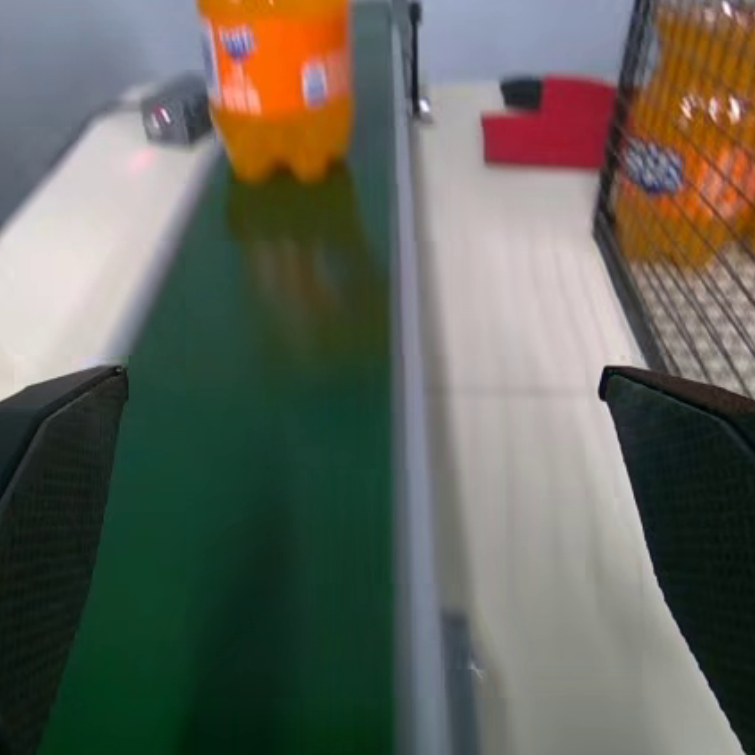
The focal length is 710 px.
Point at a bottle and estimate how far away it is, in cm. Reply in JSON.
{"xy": [273, 52], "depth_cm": 27.6}
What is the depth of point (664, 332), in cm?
31.3
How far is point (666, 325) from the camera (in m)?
0.317
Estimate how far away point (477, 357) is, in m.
0.307
